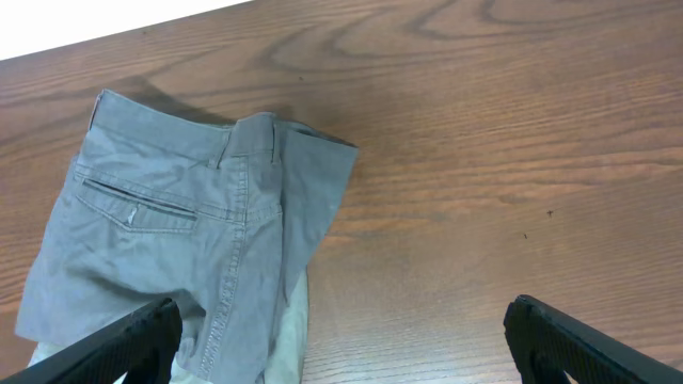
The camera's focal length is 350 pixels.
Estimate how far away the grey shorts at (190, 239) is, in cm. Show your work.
Real size ≈ 25.3 cm
Endpoints: (59, 194), (297, 277)
Apparent size = sqrt((297 - 59)^2 + (277 - 194)^2) = 252 px
Distance = focal length * real size / apparent size = 350 * 25.3 / 252 = 35.1 cm
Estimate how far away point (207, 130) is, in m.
0.37
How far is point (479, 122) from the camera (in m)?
0.41
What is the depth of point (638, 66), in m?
0.41
